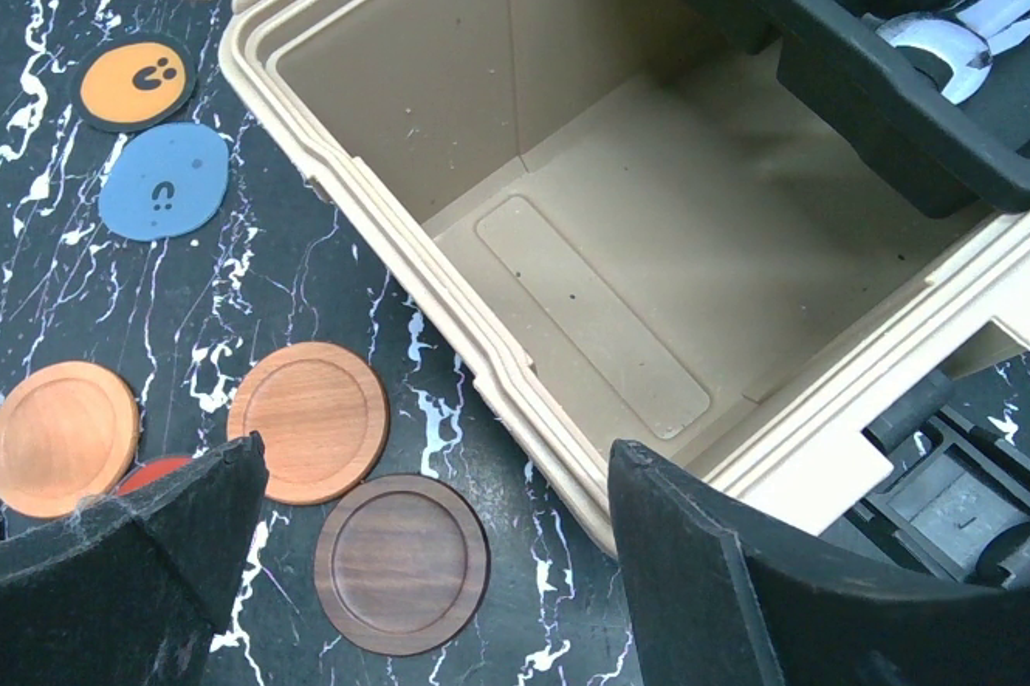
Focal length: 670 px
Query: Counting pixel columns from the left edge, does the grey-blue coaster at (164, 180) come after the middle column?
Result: no
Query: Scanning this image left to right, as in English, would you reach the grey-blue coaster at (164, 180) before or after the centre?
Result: before
